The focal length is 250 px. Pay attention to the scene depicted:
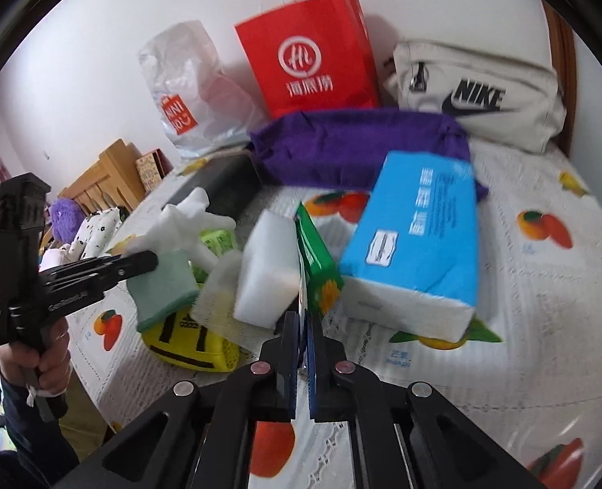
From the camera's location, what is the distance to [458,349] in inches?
5.24

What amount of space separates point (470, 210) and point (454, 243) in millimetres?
38

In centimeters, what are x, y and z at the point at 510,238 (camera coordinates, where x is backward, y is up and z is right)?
(-17.5, 0.9, 20.4)

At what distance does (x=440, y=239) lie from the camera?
13.3cm

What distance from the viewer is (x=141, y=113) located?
680mm

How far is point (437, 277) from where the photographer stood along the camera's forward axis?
0.120m

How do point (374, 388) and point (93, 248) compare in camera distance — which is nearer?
point (374, 388)

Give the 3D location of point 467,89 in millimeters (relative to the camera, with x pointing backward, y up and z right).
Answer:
(-270, 256, 267)

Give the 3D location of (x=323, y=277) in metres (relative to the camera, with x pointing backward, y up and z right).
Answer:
(-0.146, -0.020, 0.013)

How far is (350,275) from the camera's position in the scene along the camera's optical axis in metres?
0.141

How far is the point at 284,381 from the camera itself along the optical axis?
71 millimetres

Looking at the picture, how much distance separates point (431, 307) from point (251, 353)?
0.136 metres

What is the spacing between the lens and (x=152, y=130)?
28.69 inches

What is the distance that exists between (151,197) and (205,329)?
1.447 feet

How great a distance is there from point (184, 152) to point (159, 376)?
55.6cm

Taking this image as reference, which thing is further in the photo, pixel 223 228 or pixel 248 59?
pixel 248 59

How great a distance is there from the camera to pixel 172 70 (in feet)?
1.179

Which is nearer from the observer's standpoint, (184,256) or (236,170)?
(184,256)

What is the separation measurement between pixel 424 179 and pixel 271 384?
0.588ft

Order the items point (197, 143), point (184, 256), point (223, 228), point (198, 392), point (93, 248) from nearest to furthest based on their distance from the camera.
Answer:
point (198, 392) < point (184, 256) < point (223, 228) < point (197, 143) < point (93, 248)

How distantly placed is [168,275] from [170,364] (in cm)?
8.6

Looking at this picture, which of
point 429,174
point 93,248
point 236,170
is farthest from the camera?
point 93,248

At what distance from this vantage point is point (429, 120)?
328 millimetres
